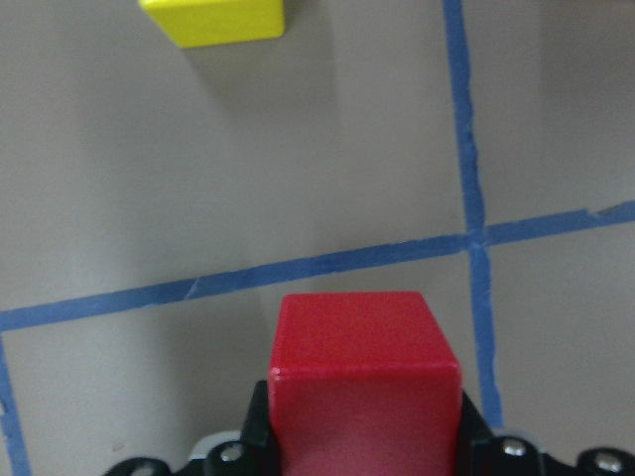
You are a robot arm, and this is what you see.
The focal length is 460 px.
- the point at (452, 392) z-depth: 12.5 cm
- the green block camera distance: Can't see any green block
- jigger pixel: Not in this picture
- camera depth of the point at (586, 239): 23.3 cm
